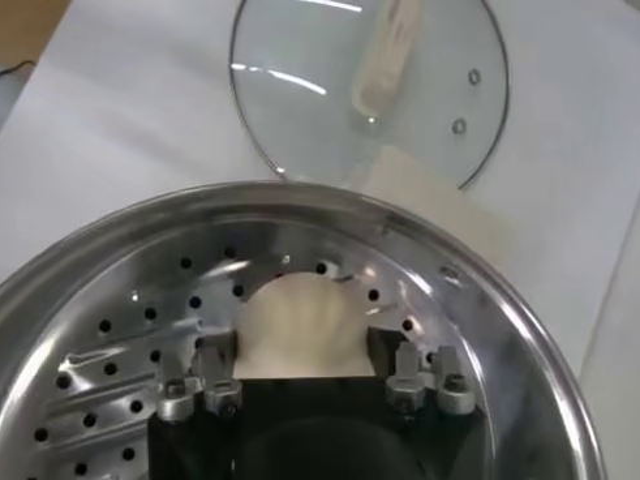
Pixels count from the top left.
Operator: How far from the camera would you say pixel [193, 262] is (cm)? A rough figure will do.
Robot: Its depth is about 25 centimeters.
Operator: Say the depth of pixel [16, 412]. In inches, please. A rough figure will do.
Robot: About 9 inches.
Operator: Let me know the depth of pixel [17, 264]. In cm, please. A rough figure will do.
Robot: Approximately 35 centimeters.
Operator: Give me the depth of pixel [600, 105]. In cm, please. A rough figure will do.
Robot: Close to 49 centimeters.
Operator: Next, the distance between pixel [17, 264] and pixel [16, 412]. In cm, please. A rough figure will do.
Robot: approx 16 centimeters
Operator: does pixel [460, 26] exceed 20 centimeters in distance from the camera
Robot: yep
